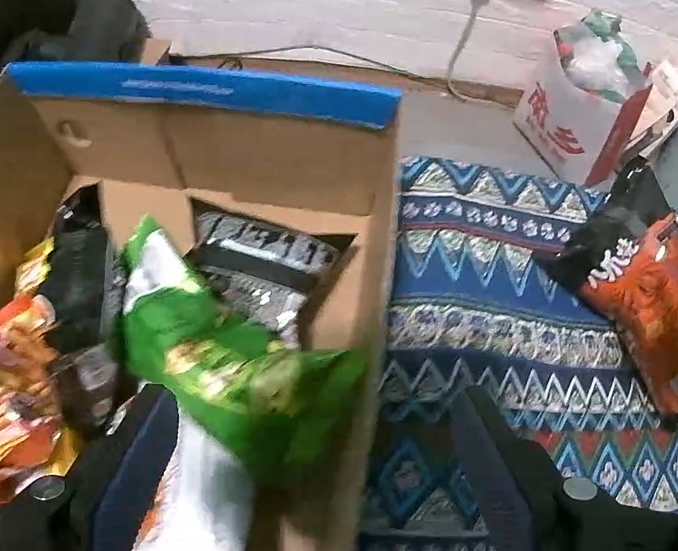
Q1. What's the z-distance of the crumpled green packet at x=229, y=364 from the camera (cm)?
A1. The crumpled green packet at x=229, y=364 sits about 18.9 centimeters away.

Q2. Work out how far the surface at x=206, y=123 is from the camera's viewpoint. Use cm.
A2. Around 24.2 centimeters.

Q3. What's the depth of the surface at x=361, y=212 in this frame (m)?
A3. 0.301 meters from the camera.

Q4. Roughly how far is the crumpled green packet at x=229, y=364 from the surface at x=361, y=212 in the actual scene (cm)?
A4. I get 14.8 centimeters.

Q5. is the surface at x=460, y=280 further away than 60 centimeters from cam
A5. no

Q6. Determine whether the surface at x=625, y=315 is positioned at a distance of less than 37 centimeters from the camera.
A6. yes

